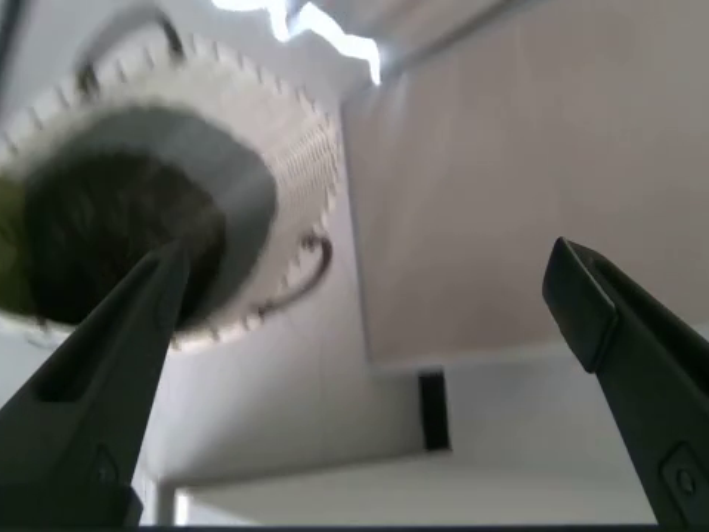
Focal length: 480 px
Is the point at (161, 475) more in the foreground than the point at (364, 415)?
=> yes
Give me the depth of the point at (65, 247). Roughly is fine.
=> 806 mm
As seen in the photo, which lies farther from the camera: the point at (505, 346) or the point at (466, 40)?
=> the point at (466, 40)
How far off is the point at (161, 475) from the point at (526, 423)? Roughly is fine.
=> 799 mm
What's the z-distance of the point at (380, 429) from the camera? Roughly is fine.
=> 1274 mm
How far does the point at (526, 423) lie from the point of view of this shot? Roughly is fine.
=> 1125 mm
